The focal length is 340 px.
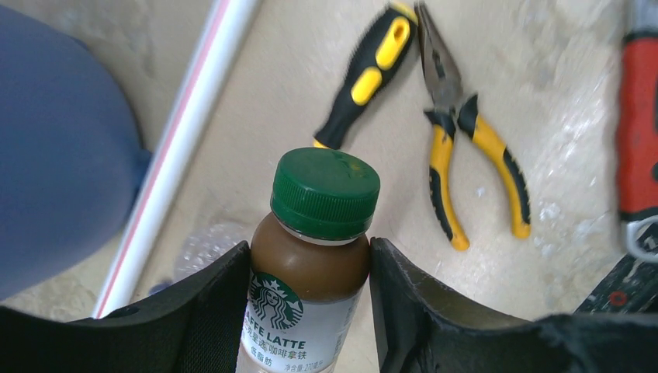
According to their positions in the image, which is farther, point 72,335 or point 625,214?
point 625,214

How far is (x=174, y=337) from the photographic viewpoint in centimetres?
6.3

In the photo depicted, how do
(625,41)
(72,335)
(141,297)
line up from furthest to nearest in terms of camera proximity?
(141,297) > (625,41) > (72,335)

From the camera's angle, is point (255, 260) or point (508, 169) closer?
point (255, 260)

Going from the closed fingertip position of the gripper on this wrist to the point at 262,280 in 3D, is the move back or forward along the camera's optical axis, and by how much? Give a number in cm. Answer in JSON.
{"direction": "back", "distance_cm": 2.8}

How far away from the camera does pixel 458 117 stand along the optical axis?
8.37 inches

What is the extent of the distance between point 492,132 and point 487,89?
29 mm

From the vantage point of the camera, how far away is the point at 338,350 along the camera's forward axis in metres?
0.14

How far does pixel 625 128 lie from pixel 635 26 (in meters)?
0.06

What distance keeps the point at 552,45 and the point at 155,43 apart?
288 mm

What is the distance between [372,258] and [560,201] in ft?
0.52

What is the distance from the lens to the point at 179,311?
0.07 metres

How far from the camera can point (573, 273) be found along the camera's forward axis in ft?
0.73

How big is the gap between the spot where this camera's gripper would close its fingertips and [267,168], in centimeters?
12.9

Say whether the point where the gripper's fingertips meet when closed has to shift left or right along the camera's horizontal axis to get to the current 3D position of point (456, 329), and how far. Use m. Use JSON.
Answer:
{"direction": "right", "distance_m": 0.026}

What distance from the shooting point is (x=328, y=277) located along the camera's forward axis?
0.12 meters

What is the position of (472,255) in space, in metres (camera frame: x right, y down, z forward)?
(0.099, 0.048, 0.237)

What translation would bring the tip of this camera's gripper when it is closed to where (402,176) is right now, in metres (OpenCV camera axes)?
(0.057, -0.033, 0.091)

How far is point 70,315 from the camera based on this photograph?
0.34 m

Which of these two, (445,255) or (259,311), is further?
(445,255)

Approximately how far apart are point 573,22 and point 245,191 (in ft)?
0.82

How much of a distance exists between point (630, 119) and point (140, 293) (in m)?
0.40

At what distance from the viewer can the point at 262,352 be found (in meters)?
0.13

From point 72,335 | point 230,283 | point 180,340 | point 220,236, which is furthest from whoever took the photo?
point 220,236

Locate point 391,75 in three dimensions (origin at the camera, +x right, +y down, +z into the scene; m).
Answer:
(0.037, -0.071, 0.212)

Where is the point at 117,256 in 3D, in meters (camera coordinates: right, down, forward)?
(-0.184, 0.059, 0.283)

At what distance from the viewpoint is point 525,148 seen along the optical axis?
217mm
